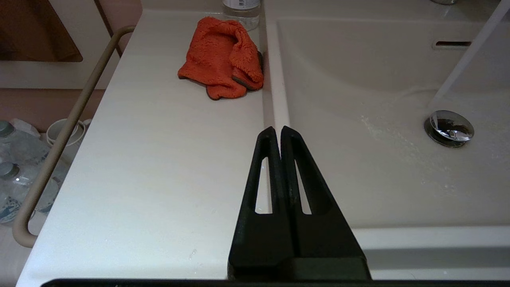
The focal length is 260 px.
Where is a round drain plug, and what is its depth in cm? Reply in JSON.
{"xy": [448, 128], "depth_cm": 41.1}
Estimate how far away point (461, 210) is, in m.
0.33
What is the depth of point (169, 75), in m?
0.39
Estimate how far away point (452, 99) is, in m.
0.45
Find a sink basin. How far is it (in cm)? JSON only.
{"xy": [420, 190], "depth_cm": 34.5}
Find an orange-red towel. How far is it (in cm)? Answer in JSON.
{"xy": [222, 65], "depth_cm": 35.6}
